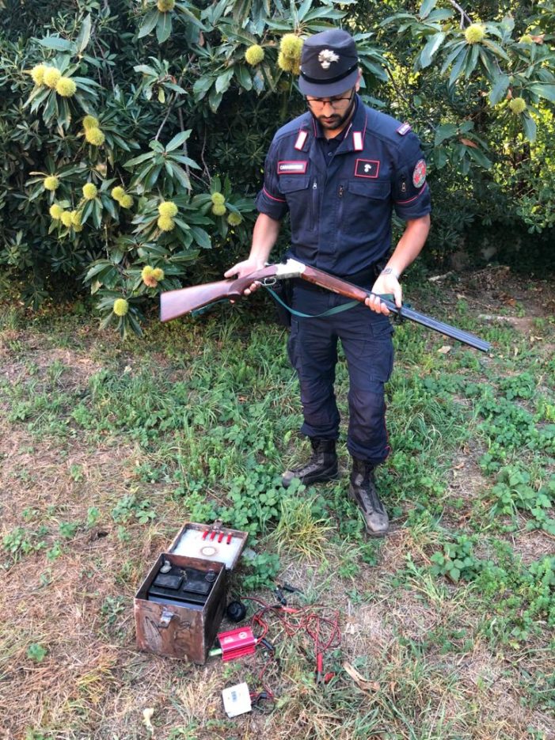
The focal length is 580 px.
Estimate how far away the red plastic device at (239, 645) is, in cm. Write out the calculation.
Endpoints: (220, 648), (255, 638)
Physical size ≈ 14.7 cm
Apparent size = √((255 - 220)² + (648 - 638)²) = 36 px
Depth = focal length · physical size / apparent size = 580 · 14.7 / 36 = 236.8 cm
